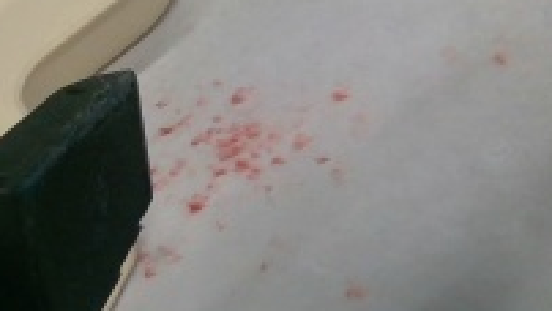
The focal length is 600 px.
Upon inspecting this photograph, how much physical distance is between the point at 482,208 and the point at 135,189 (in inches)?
3.18

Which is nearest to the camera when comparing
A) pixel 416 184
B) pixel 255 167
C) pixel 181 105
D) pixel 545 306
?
pixel 545 306

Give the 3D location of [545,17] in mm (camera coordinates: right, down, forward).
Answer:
(76, -39, 159)

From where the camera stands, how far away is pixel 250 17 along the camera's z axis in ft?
0.657

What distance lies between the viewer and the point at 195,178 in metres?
0.172

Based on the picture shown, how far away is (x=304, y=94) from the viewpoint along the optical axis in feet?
0.572

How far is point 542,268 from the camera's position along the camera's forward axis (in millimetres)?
125

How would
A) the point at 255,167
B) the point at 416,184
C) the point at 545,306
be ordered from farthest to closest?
the point at 255,167
the point at 416,184
the point at 545,306

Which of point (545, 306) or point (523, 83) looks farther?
point (523, 83)

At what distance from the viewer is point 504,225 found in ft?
0.437

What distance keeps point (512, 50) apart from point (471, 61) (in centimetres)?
1.1

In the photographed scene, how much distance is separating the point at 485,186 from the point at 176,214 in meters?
0.083

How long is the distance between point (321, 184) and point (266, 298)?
0.033 m

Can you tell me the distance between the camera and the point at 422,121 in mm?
155

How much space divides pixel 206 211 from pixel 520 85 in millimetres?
91

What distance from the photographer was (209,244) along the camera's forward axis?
159 mm

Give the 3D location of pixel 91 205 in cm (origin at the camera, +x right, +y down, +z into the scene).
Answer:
(-2.5, 0.7, 8.6)

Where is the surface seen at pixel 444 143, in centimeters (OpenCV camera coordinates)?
(4.4, -0.3, 15.0)

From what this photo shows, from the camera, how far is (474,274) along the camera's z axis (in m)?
0.130

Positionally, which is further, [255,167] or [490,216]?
[255,167]

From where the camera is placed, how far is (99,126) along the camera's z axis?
0.292 ft

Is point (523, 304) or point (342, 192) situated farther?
point (342, 192)

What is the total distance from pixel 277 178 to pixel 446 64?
0.188 ft
